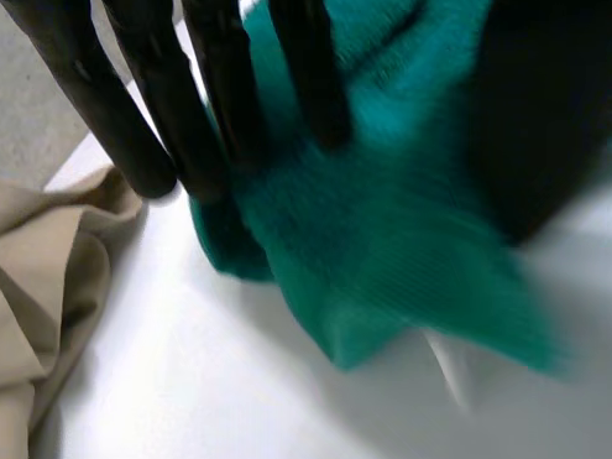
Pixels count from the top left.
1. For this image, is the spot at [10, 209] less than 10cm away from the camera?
no
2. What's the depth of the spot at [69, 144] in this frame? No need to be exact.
59cm
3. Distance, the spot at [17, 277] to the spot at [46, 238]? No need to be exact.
2cm
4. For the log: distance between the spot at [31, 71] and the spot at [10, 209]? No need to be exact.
40cm
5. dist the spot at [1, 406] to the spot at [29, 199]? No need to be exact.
10cm
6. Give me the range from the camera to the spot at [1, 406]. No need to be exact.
20cm
